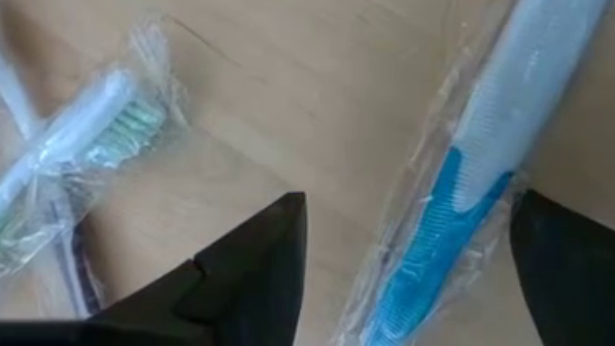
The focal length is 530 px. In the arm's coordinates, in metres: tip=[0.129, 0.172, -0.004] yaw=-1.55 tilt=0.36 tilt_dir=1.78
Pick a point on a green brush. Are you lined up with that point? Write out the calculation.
Green brush: at (30, 167)
Spot straight below the gripper: (412, 199)
Error right in the image ≈ -0.098 m
Error up in the image ≈ -0.006 m, after correcting for the viewing angle (in raw pixels, the point is above the landing spot)
Image right, in the arm's axes = (cos(yaw), sin(yaw)) = (cos(-1.55), sin(-1.55)) = (0.021, -1.000)
Image up, in the arm's axes = (-sin(yaw), cos(yaw)) = (1.000, 0.021)
Move = error right * image right + error up * image up = -0.098 * (0.021, -1.000) + (-0.006) * (1.000, 0.021) = (-0.008, 0.098) m
Target = tip + move = (0.129, 0.172) + (-0.008, 0.098) = (0.121, 0.270) m
Distance to move = sqrt((-0.008)^2 + 0.098^2) = 0.098 m
Lined up (within 0.02 m)? 0.098 >= 0.02, so no
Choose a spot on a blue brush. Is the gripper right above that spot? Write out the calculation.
Blue brush: at (518, 135)
Spot straight below the gripper: (412, 199)
Error right in the image ≈ 0.019 m
Error up in the image ≈ 0.020 m
Image right, in the arm's axes = (cos(yaw), sin(yaw)) = (cos(-1.55), sin(-1.55)) = (0.021, -1.000)
Image up, in the arm's axes = (-sin(yaw), cos(yaw)) = (1.000, 0.021)
Move = error right * image right + error up * image up = 0.019 * (0.021, -1.000) + 0.020 * (1.000, 0.021) = (0.020, -0.019) m
Target = tip + move = (0.129, 0.172) + (0.020, -0.019) = (0.149, 0.153) m
Distance to move = sqrt(0.020^2 + (-0.019)^2) = 0.028 m
Lined up (within 0.02 m)? 0.028 >= 0.02, so no
